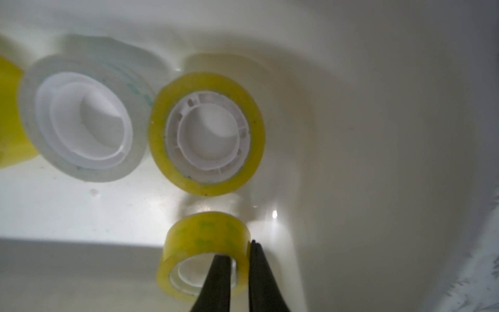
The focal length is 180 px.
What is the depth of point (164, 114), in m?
0.07
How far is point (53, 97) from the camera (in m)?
0.06
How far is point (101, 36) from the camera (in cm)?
7.3
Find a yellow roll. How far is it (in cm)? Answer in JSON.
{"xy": [193, 82], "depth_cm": 6.5}
